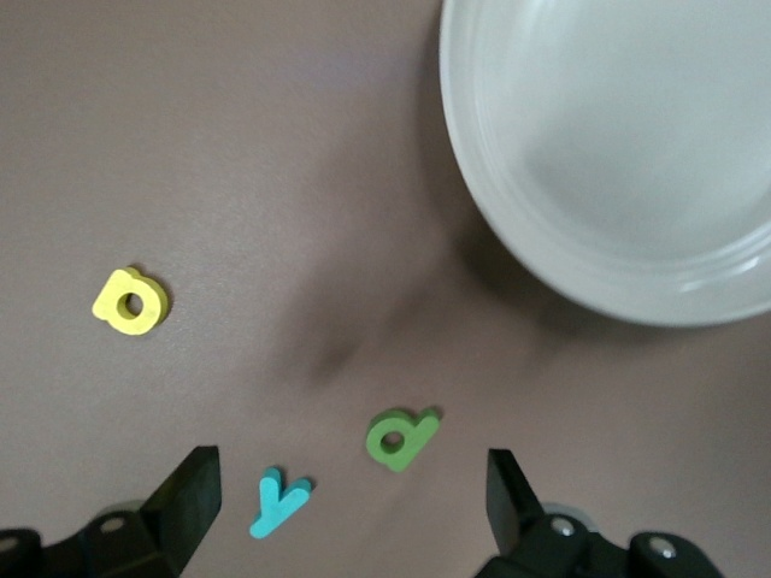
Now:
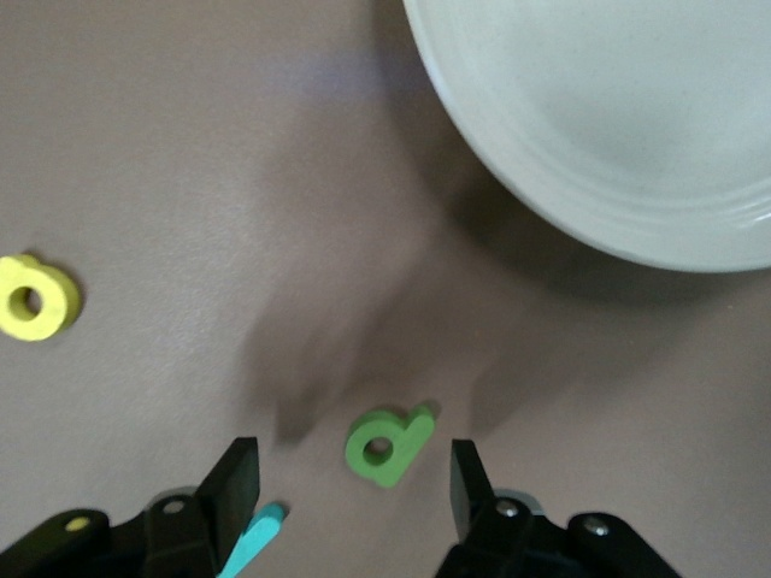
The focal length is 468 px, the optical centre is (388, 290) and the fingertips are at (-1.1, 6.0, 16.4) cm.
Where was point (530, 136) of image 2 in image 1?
[529, 203]
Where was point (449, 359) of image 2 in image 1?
[455, 373]
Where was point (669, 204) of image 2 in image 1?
[637, 266]
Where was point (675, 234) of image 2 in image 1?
[638, 291]
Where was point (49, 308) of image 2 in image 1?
[147, 311]
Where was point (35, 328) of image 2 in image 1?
[135, 325]
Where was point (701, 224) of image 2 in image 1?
[660, 284]
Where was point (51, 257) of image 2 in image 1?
[149, 269]
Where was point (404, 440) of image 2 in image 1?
[413, 435]
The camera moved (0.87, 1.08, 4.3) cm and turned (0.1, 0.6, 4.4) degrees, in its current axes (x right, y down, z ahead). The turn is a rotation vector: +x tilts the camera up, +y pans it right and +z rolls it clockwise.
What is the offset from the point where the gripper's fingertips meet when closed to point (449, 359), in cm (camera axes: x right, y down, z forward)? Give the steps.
Same point in image 1: (455, 373)
Lens distortion: small
With the camera's turn undone = (455, 373) rotated by (-0.1, -0.6, -4.4) degrees = (456, 369)
Disparity in y = 369 − 359 = 10 px
Pixels from centre = 369 − 290 = 79 px
Depth = (focal length × move down − pixels from centre × move ahead) / disparity = (468 × 1.08 − 79 × 4.3) / 10 = (505.44 − 339.7) / 10 = 165.74 / 10 = 16.6 cm
Right of the camera = (x − centre x) × depth / focal length = (449 − 388) × 16.6 / 468 = 2.2 cm
Down from the camera = (y − centre y) × depth / focal length = (359 − 290) × 16.6 / 468 = 2.4 cm
From the fingertips = (right, down, depth) − fingertips = (2.2, 2.4, 16.6) − (-1.1, 6.0, 16.4) = (3.3, -3.6, 0.2) cm
Would closing now pinch that exact spot? no
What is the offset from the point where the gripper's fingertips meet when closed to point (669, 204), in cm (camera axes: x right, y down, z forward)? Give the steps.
Same point in image 1: (637, 266)
Lens distortion: small
With the camera's turn undone = (637, 266) rotated by (-0.1, -0.6, -4.4) degrees = (628, 248)
Disparity in y = 248 − 204 = 44 px
Pixels from centre = 248 − 290 = -42 px
Depth = (focal length × move down − pixels from centre × move ahead) / disparity = (468 × 1.08 − (-42) × 4.3) / 44 = (505.44 − (-180.6)) / 44 = 686.04 / 44 = 15.6 cm
Right of the camera = (x − centre x) × depth / focal length = (669 − 388) × 15.6 / 468 = 9.4 cm
Down from the camera = (y − centre y) × depth / focal length = (204 − 290) × 15.6 / 468 = -2.9 cm
From the fingertips = (right, down, depth) − fingertips = (9.4, -2.9, 15.6) − (-1.1, 6.0, 16.4) = (10.5, -8.9, -0.8) cm
Would closing now pinch that exact spot? no
